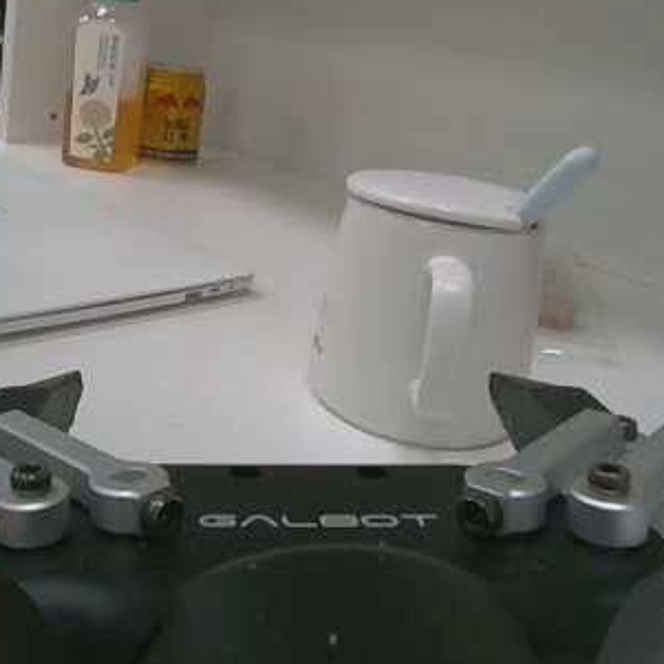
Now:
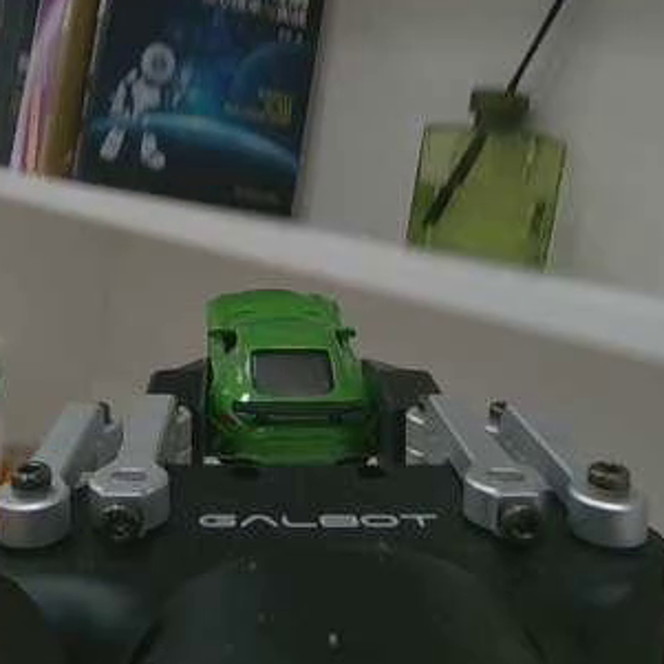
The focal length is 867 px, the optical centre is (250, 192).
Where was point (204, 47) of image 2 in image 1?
out of view
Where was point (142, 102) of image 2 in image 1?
out of view
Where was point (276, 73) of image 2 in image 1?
out of view
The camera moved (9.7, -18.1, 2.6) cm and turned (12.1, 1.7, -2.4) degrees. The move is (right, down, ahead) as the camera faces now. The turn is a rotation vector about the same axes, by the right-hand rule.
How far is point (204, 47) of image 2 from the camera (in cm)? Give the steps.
In image 1: out of view, so can't triangulate
Depth by eye ≈ 11.0 cm
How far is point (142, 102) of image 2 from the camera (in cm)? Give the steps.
In image 1: out of view, so can't triangulate
Depth by eye ≈ 10.5 cm
